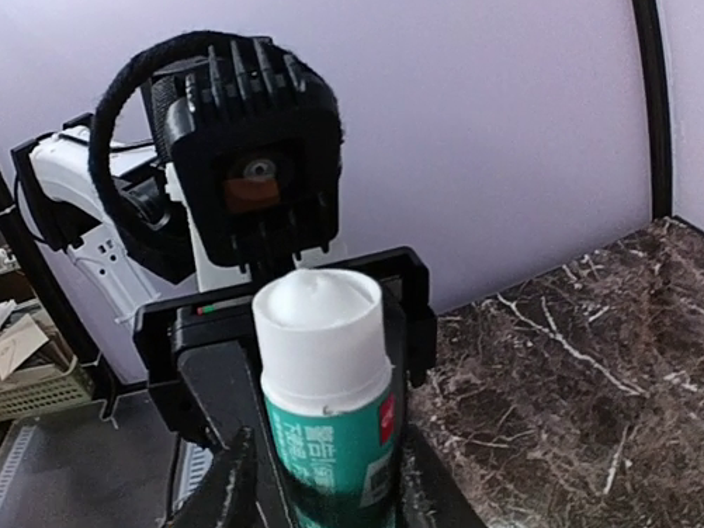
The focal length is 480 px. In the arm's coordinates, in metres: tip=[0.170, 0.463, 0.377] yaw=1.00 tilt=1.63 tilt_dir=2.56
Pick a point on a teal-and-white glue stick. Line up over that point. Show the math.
Teal-and-white glue stick: at (319, 319)
Going straight down, the gripper lands at: (325, 446)
Gap right in the picture ≈ 0.010 m
Gap up in the picture ≈ -0.010 m (as if seen from straight overhead; perspective puts the point's pixel above the landing spot)
Picture right, in the arm's axes = (cos(yaw), sin(yaw)) = (cos(1.00), sin(1.00)) = (0.540, 0.841)
Picture up, in the arm's axes = (-sin(yaw), cos(yaw)) = (-0.841, 0.540)
Move = gap right × picture right + gap up × picture up = 0.010 × (0.540, 0.841) + (-0.010) × (-0.841, 0.540) = (0.014, 0.003) m
Target = tip + move = (0.170, 0.463) + (0.014, 0.003) = (0.184, 0.466) m
Distance to move = √(0.014² + 0.003²) = 0.014 m
Lined up already (within 0.02 m)? 0.014 < 0.02, so yes
